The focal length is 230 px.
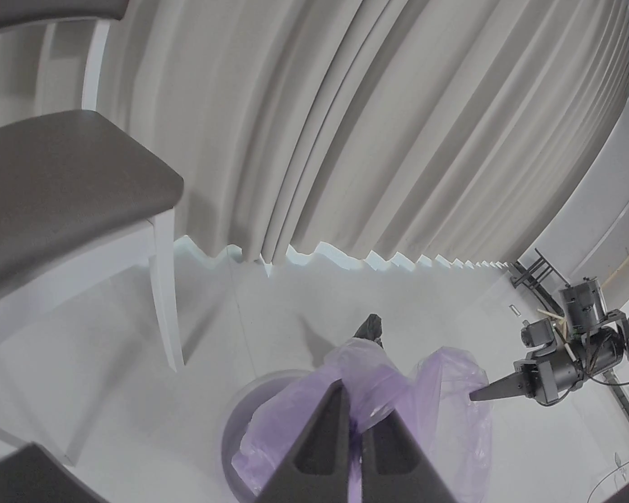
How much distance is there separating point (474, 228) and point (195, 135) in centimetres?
150.2

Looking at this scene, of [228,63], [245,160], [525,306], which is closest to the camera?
[228,63]

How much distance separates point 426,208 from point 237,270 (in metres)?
0.794

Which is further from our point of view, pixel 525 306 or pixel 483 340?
pixel 525 306

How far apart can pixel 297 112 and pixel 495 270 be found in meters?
2.283

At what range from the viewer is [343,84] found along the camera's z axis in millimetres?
483

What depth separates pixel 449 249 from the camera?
4.441ft

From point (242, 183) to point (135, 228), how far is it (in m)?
0.484

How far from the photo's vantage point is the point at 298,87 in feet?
1.578

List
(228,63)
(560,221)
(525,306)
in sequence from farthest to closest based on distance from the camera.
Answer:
1. (560,221)
2. (525,306)
3. (228,63)

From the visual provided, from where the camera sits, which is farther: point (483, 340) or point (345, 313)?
point (483, 340)

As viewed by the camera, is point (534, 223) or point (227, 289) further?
point (534, 223)

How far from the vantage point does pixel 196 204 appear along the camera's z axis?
2.157 ft

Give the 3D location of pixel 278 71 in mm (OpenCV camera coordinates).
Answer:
(-102, -442, 498)

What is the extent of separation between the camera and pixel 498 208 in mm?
1159

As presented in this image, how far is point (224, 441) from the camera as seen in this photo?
224 millimetres

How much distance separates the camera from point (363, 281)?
965mm

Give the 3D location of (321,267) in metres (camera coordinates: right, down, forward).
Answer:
(0.027, 0.063, 0.942)

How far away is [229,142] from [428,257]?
1248 mm

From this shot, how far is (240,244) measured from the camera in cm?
77.6

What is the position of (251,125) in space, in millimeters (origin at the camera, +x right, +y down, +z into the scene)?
(-165, -314, 548)

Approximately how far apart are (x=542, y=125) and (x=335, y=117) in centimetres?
124.7

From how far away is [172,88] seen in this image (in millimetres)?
406
